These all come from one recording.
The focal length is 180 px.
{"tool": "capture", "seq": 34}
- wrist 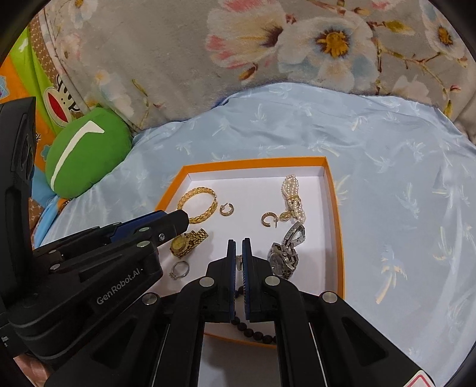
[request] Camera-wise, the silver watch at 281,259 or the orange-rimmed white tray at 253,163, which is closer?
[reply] silver watch
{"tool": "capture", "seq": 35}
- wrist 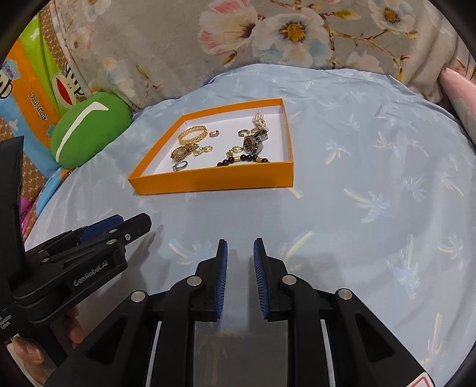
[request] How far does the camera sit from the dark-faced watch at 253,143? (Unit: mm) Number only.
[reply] 226
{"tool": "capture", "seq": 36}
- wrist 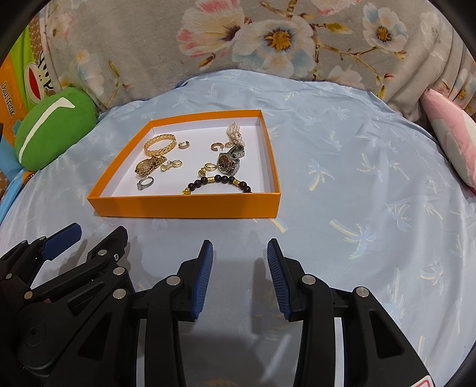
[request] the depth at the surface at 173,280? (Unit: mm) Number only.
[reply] 75
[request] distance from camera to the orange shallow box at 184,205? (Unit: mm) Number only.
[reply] 156
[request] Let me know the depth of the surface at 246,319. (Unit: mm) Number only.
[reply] 106
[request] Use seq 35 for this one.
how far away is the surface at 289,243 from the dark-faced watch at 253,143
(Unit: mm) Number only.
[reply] 139
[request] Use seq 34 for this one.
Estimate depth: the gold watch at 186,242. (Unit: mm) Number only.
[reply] 192
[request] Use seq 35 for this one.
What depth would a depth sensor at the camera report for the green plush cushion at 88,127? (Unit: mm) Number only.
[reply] 436
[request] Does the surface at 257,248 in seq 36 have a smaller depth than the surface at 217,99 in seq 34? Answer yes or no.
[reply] yes
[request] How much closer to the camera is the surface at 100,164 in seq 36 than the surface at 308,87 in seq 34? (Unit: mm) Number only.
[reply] 45
